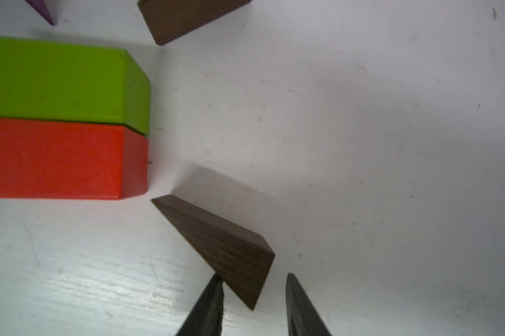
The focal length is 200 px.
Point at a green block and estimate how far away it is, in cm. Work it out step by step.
Position in the image: (31, 79)
Endpoints: (54, 120), (62, 43)
Apparent span = sqrt((62 - 54)^2 + (120 - 43)^2) = 77 px
Real span ≈ 3.0 cm
Depth = focal length * real span / apparent span = 200 * 3.0 / 77 = 7.8 cm
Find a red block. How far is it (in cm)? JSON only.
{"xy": [29, 158], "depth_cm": 7.7}
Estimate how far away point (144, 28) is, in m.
0.11
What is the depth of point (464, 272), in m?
0.14
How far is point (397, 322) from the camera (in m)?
0.13
